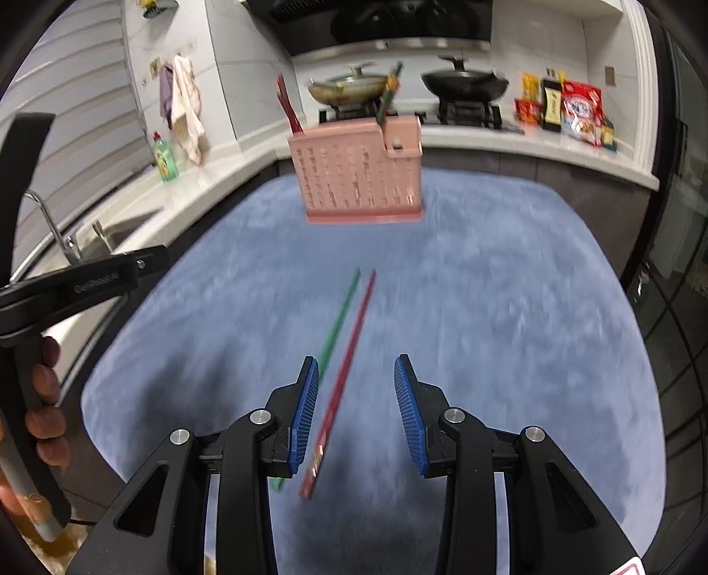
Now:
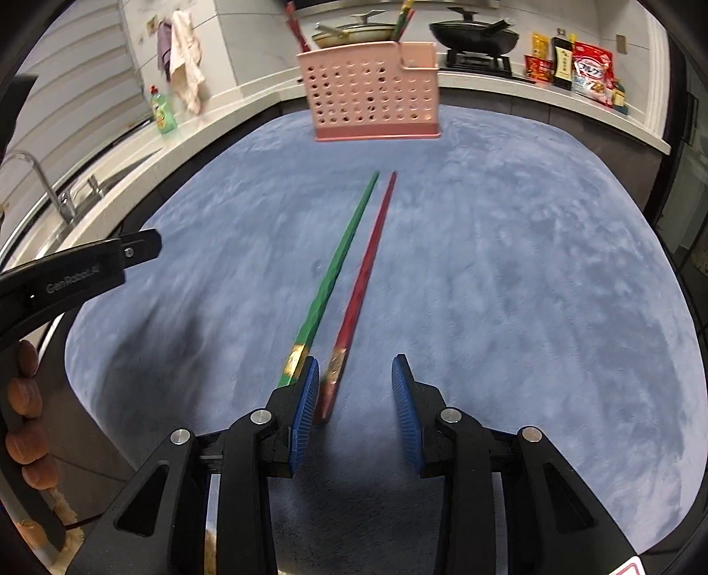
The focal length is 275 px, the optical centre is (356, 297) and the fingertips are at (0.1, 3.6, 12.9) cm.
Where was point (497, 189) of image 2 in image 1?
[468, 286]
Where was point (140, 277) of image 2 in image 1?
[153, 355]
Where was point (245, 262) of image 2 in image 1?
[244, 361]
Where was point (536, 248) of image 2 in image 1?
[493, 352]
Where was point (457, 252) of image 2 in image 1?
[421, 363]
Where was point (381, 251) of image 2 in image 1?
[356, 361]
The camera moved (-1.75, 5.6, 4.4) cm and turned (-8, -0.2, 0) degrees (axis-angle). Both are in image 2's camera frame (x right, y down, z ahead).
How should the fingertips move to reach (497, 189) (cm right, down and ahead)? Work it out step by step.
In image 1: (468, 286)
Lens distortion: too large to triangulate
Depth by eye ≈ 23.0 cm
Right of the camera ≈ 14.0 cm
Down from the camera ≈ -10.6 cm
From the fingertips = (right, down, depth) - fingertips = (14.0, -10.6, 23.0) - (0.1, 3.6, 12.9) = (13.9, -14.2, 10.1) cm
Is that point where the fingertips would close? no
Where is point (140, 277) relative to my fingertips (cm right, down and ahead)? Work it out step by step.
In image 1: (153, 355)
Lens distortion: too large to triangulate
Depth by eye ≈ 22.6 cm
Right of the camera ≈ -23.0 cm
Down from the camera ≈ -2.1 cm
From the fingertips = (right, down, depth) - fingertips = (-23.0, -2.1, 22.6) - (0.1, 3.6, 12.9) = (-23.1, -5.7, 9.7) cm
Is that point where the fingertips would close? no
